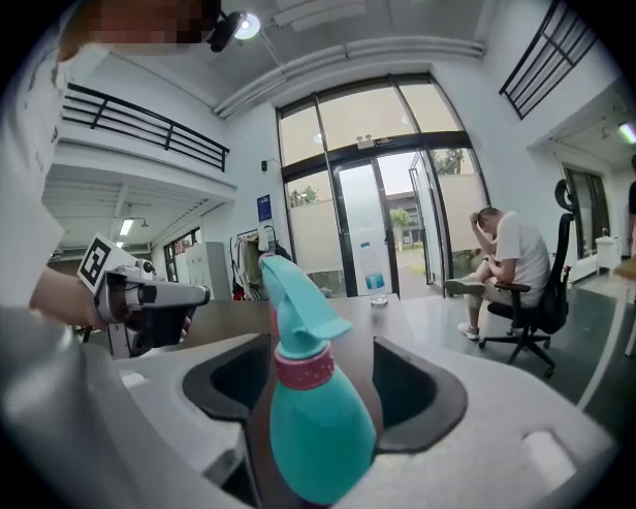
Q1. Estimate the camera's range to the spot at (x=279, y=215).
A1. approximately 2.62 meters

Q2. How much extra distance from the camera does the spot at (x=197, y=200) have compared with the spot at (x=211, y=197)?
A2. approximately 0.43 meters

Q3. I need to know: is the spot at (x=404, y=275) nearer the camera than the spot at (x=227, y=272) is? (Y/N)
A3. Y

